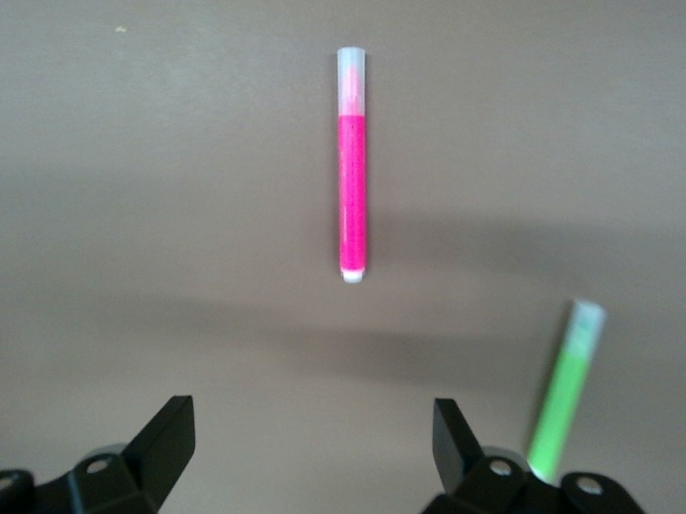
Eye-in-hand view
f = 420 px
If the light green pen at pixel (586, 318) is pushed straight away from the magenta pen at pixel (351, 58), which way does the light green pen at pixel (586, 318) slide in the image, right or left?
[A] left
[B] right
[B] right
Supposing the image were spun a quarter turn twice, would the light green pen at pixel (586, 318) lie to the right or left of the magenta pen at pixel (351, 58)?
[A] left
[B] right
[A] left
